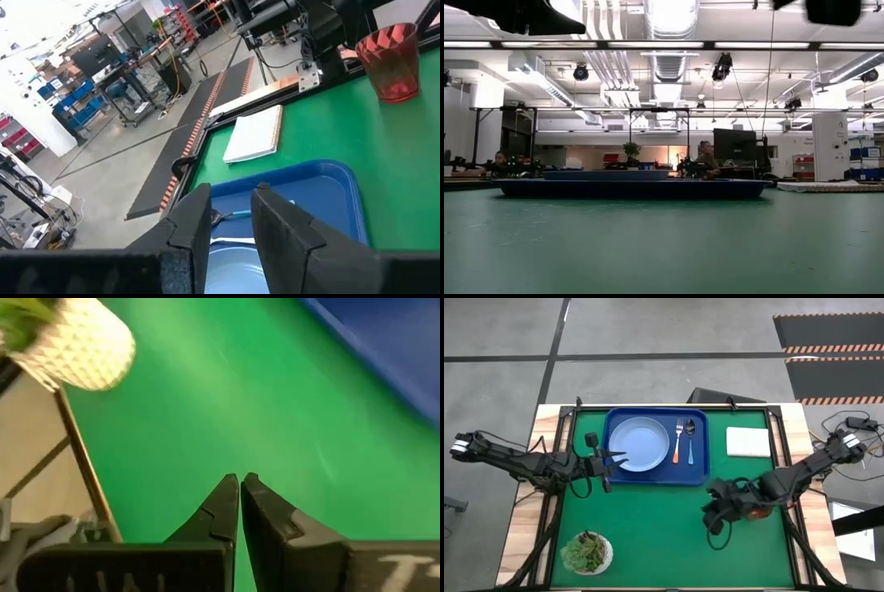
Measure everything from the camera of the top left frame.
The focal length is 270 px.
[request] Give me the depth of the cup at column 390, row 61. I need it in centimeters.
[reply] 45.6 centimeters
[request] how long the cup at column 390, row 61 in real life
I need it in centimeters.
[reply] 14.4 centimeters
